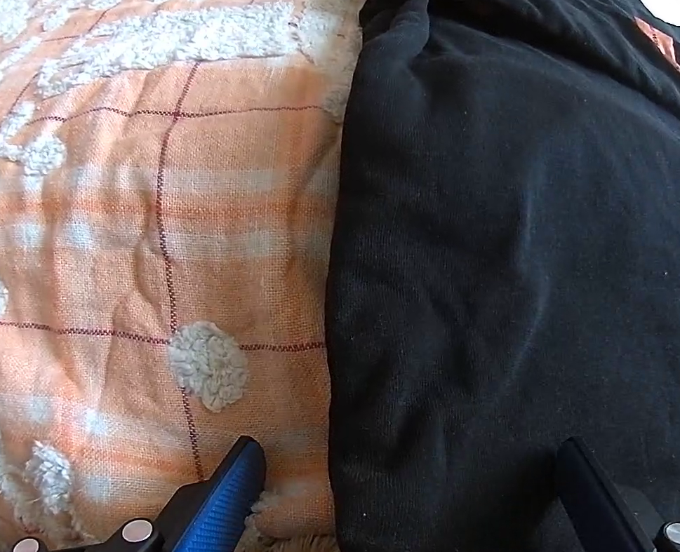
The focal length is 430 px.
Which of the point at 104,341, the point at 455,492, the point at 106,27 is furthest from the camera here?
the point at 106,27

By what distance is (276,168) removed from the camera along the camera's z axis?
123 millimetres

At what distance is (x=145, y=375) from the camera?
0.349 ft

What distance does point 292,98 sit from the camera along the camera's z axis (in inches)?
5.35

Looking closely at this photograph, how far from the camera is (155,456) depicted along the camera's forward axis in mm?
99

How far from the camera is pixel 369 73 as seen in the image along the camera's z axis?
119 millimetres

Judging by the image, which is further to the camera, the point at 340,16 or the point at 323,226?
the point at 340,16

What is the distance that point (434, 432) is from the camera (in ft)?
0.298

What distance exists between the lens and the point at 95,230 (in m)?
0.114

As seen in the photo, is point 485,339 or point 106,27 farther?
point 106,27

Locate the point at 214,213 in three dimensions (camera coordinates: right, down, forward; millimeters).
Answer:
(-36, -18, 118)

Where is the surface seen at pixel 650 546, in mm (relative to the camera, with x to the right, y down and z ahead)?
(55, 48, 52)

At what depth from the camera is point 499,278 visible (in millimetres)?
108

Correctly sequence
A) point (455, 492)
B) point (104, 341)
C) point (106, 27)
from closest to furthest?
point (455, 492) < point (104, 341) < point (106, 27)

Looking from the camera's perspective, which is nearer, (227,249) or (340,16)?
(227,249)

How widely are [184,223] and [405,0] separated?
13.9 centimetres

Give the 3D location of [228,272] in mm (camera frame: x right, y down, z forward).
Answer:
(-30, -1, 115)

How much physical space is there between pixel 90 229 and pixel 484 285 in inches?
4.46

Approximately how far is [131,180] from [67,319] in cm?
4.4

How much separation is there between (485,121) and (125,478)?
0.146 meters

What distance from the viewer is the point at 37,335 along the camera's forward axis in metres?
0.107

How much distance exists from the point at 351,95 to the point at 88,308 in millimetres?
95

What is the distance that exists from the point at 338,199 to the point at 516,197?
0.051 meters
